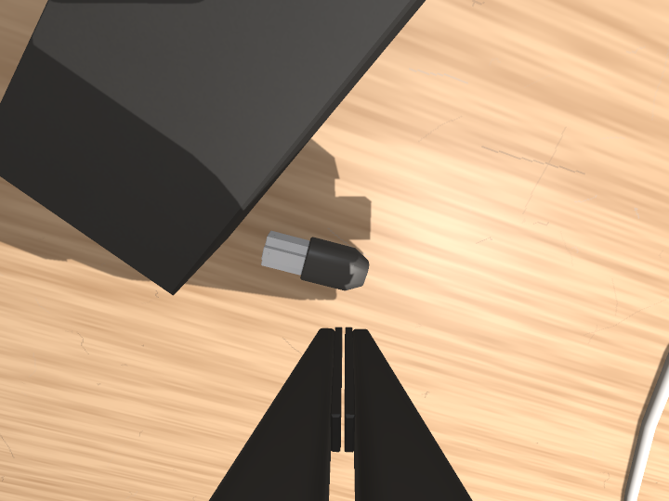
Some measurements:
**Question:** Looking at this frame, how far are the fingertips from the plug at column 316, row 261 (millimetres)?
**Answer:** 29

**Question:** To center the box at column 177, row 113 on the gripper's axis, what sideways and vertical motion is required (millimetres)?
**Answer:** 34 left; 72 up

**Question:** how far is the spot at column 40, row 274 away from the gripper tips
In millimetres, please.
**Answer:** 127

